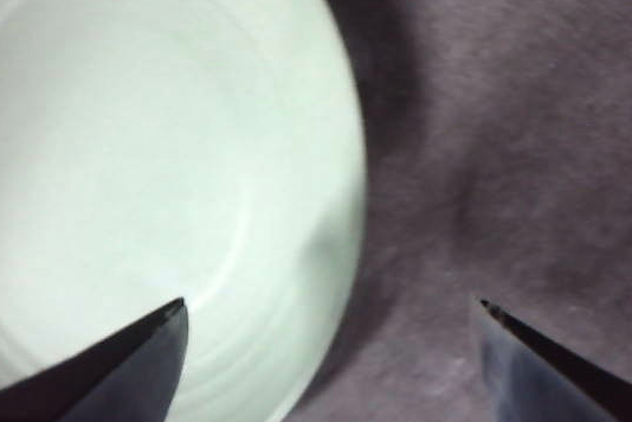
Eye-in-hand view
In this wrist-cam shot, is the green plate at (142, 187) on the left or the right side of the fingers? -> left
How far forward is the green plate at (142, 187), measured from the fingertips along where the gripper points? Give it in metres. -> about 0.060 metres
